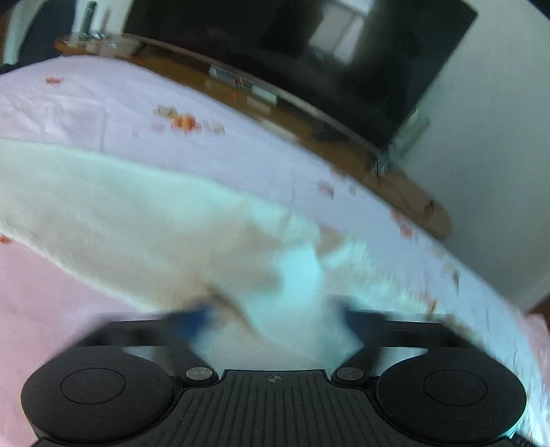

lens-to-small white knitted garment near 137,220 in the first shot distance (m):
0.179
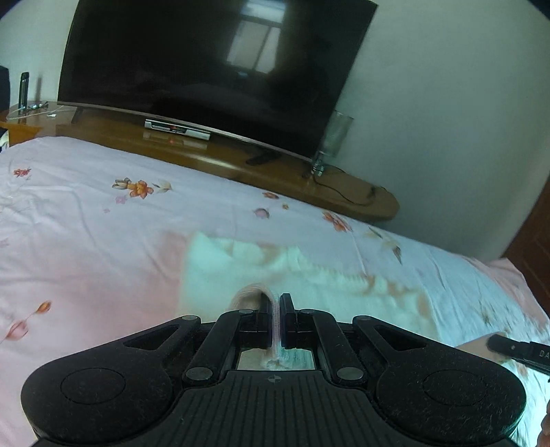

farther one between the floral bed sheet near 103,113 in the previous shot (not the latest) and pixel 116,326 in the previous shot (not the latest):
floral bed sheet near 103,113 in the previous shot (not the latest)
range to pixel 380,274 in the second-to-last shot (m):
0.282
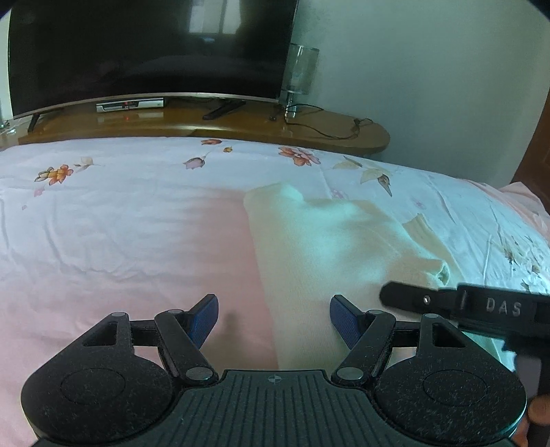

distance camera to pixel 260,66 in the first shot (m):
0.727
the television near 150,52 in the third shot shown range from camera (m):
0.598
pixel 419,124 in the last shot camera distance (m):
1.065
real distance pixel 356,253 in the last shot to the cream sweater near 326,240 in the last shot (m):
0.027
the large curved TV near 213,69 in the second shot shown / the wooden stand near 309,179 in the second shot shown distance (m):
0.546
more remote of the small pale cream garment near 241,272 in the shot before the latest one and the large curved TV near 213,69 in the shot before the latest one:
large curved TV
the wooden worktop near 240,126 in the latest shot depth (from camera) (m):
0.703
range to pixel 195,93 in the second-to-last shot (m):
0.793
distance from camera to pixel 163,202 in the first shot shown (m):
0.203
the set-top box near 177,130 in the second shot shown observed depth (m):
0.871
